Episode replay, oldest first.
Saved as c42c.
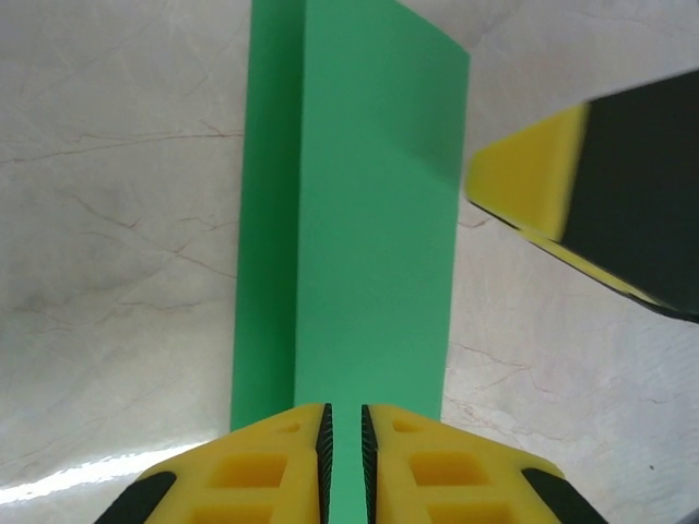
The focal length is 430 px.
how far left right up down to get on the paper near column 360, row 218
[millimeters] right 6, then up 16
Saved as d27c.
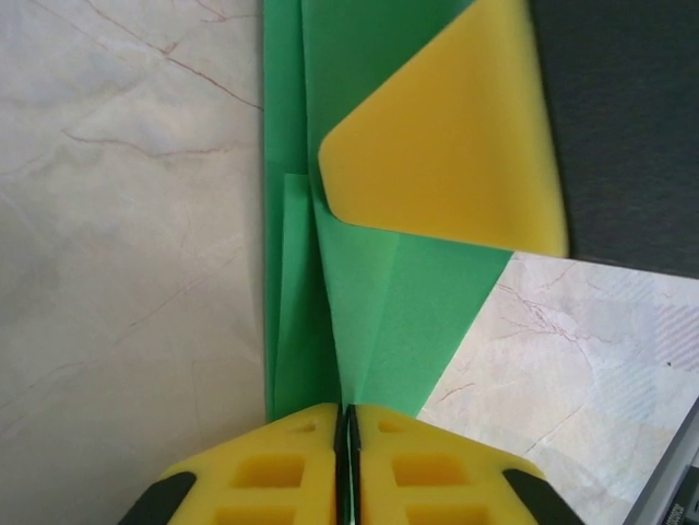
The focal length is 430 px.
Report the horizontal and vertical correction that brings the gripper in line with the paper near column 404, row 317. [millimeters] right 15, then up 10
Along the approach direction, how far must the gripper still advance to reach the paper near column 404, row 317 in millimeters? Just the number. 27
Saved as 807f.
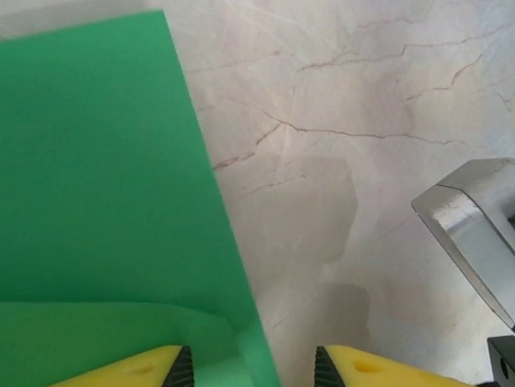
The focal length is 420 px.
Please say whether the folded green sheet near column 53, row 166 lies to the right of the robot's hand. no
